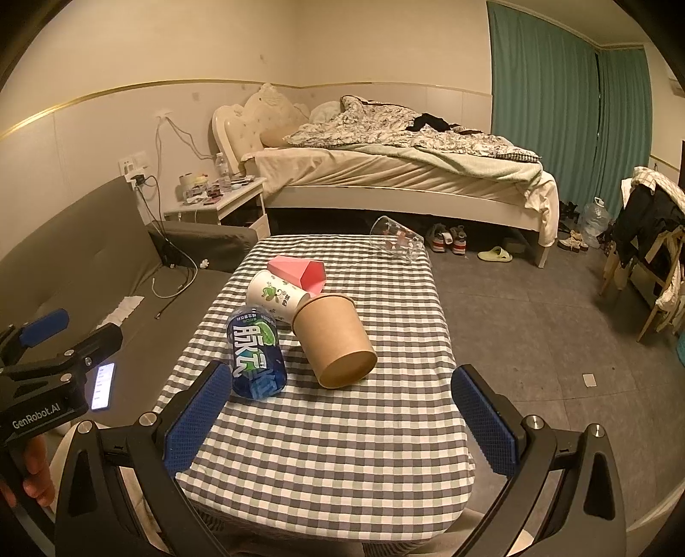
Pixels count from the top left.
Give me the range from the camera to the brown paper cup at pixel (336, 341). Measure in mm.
approximately 281 millimeters
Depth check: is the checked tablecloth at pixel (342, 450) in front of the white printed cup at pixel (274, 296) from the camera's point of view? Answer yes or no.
yes
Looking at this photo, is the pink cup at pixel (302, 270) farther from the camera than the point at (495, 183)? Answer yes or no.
no
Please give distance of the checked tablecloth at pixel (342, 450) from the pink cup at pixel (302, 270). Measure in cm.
approximately 26.9 centimeters
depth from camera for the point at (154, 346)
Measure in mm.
approximately 617 millimeters
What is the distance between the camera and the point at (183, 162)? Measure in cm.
approximately 116.3 centimeters
